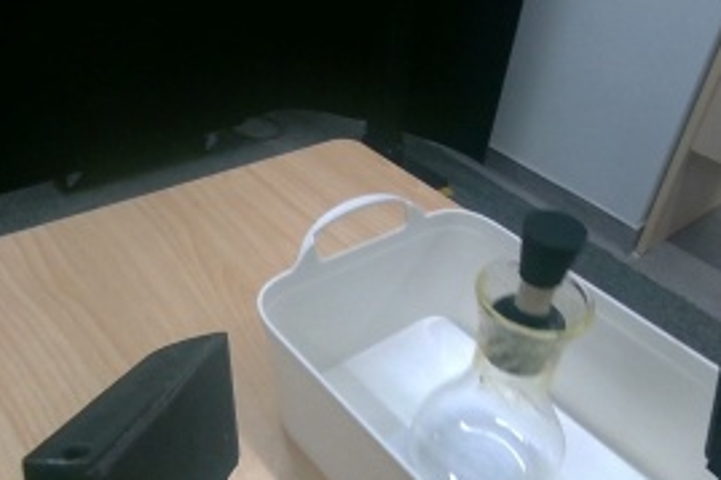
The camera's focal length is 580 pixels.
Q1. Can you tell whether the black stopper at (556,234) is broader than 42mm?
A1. no

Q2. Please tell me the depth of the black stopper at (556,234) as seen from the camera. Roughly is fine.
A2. 0.23m

